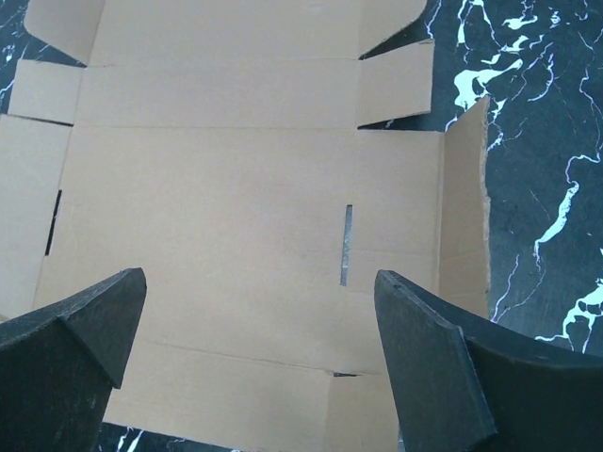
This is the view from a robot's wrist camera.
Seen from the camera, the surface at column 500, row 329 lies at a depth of 9 cm.
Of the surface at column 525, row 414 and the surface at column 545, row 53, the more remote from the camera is the surface at column 545, row 53.
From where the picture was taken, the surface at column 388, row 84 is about 32 cm away.
